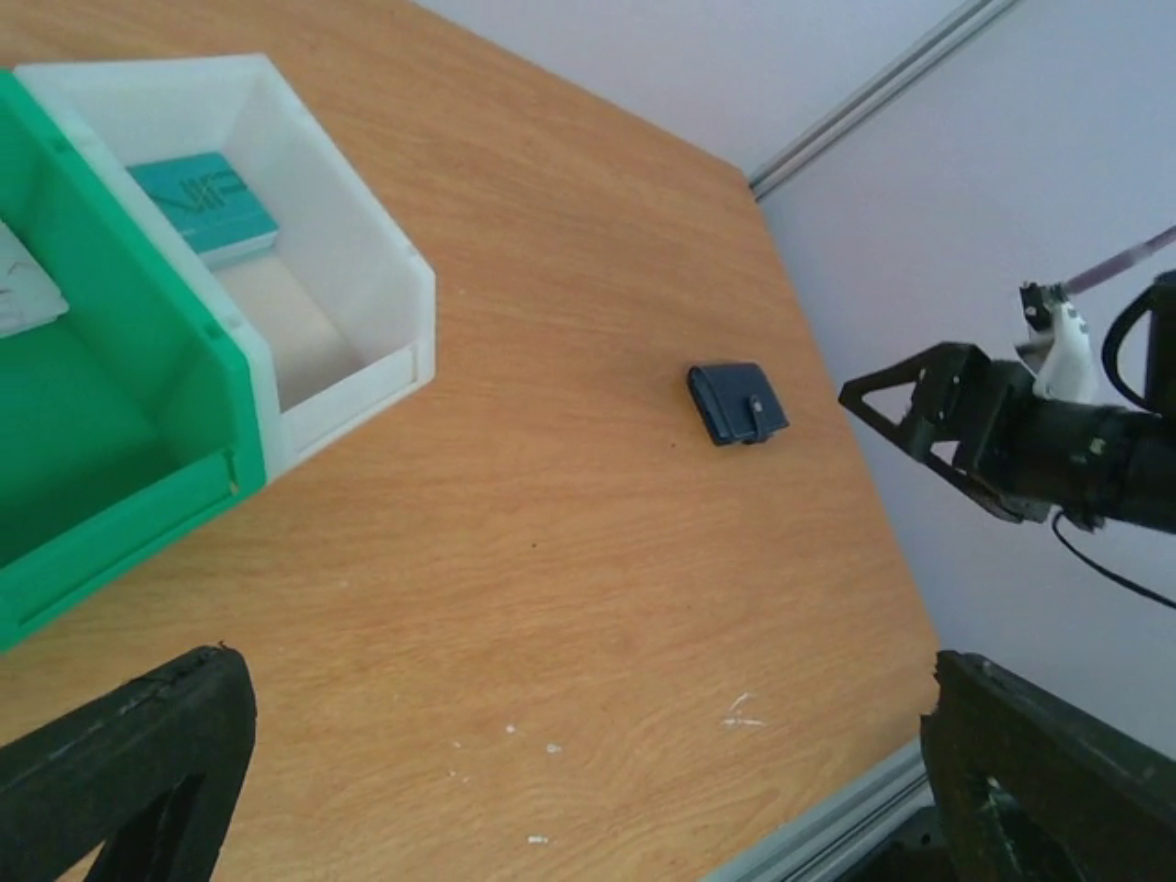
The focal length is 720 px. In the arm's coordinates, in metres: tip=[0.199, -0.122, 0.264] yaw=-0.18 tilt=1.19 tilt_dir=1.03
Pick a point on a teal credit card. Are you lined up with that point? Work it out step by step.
Teal credit card: pixel (197, 192)
Going straight down, the gripper lands at: (118, 831)
Gap right in the picture ≈ -0.066 m, after correcting for the viewing angle (in raw pixels, the point is right of the landing spot)
Gap up in the picture ≈ 0.280 m
Picture right, in the arm's axes = (cos(yaw), sin(yaw)) = (cos(-0.18), sin(-0.18)) = (0.984, -0.179)
Picture up, in the arm's axes = (-sin(yaw), cos(yaw)) = (0.179, 0.984)
Move = gap right × picture right + gap up × picture up = -0.066 × (0.984, -0.179) + 0.280 × (0.179, 0.984) = (-0.015, 0.287) m
New position = tip + move = (0.199, -0.122) + (-0.015, 0.287) = (0.184, 0.165) m
Distance to move = √((-0.015)² + 0.287²) = 0.287 m
Lined up (within 0.02 m)? 0.287 ≥ 0.02, so no
